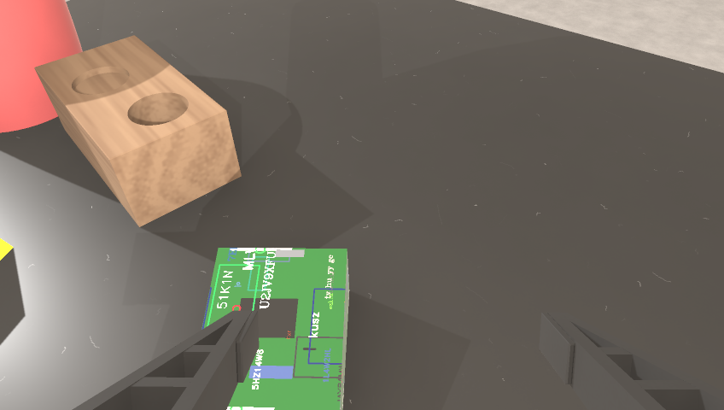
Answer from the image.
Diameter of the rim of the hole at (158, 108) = 3.0 cm
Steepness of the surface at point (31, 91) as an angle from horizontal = 84°
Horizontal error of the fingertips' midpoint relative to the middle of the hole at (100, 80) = 23.0 cm
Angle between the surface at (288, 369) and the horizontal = 12°
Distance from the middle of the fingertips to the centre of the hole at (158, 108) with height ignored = 18.3 cm
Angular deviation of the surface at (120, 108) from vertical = 90°
